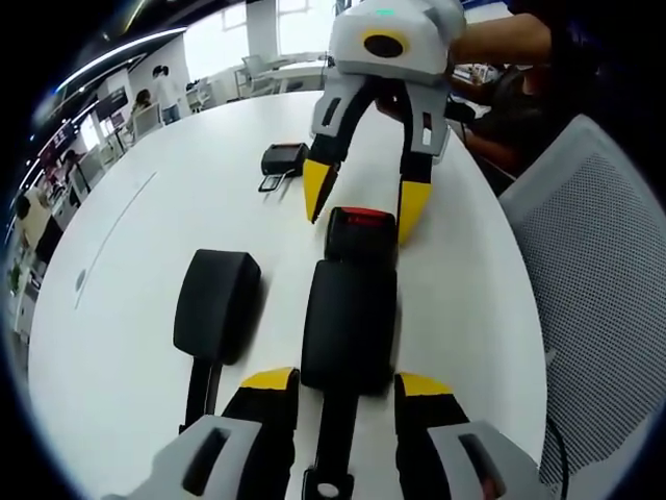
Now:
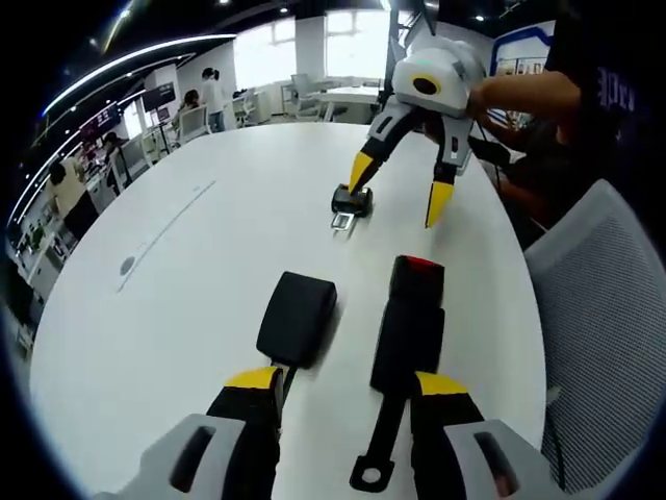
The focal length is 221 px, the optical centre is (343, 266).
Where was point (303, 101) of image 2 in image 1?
[256, 82]
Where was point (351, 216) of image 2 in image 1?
[282, 176]
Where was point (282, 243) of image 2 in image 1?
[210, 220]
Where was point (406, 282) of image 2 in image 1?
[343, 240]
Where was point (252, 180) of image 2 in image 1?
[189, 163]
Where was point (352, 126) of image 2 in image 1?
[298, 94]
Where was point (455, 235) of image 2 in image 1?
hidden
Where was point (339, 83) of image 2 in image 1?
[294, 60]
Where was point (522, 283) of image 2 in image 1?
[501, 233]
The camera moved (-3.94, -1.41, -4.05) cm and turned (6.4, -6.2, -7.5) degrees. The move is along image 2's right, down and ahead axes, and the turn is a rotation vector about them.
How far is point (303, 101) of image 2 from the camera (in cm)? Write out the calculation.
In image 1: (256, 82)
Lens distortion: too large to triangulate
Depth by eye ≈ 178.9 cm
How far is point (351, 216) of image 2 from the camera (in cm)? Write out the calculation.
In image 1: (282, 176)
Lens distortion: too large to triangulate
Depth by eye ≈ 28.1 cm
